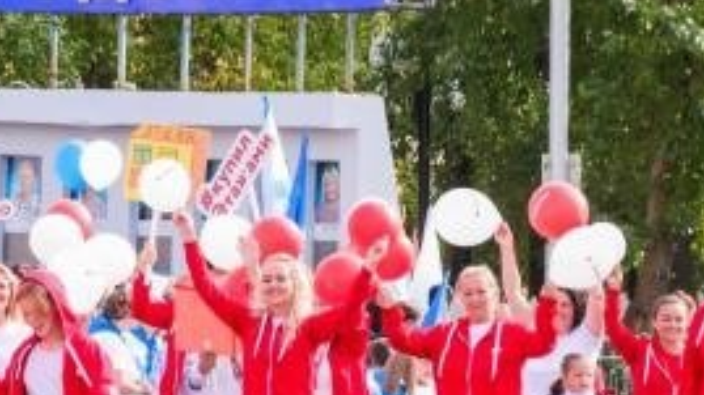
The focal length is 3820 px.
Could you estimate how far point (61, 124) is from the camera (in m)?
31.6

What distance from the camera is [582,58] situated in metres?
42.4

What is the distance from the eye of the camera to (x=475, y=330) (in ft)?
60.2

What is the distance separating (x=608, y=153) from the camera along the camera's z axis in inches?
1697

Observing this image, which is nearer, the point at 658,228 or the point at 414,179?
the point at 658,228

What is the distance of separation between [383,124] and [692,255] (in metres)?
17.3

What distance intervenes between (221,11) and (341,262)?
15803 mm

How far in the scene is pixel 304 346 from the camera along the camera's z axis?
17.4 metres

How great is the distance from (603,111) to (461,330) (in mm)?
23465

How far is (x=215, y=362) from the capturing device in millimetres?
19257

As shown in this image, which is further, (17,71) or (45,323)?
(17,71)

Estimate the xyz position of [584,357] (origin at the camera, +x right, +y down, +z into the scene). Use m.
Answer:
(1.25, 0.86, 20.52)

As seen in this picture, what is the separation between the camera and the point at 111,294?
71.8ft

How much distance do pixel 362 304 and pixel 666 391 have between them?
2.82 meters

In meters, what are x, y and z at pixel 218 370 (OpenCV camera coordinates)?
(-0.68, 0.88, 19.38)

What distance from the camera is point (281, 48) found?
51.4 m

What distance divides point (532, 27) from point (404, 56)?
351cm

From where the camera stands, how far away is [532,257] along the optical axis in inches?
1901

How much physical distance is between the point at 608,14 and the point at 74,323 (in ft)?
85.0

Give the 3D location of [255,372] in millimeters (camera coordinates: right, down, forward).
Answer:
(-442, 800, 17406)

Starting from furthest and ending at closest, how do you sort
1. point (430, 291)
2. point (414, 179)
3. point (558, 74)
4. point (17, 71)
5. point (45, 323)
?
point (414, 179) > point (17, 71) > point (558, 74) > point (430, 291) > point (45, 323)

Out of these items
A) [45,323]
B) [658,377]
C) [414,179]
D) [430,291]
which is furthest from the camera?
[414,179]

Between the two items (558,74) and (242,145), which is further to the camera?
(558,74)
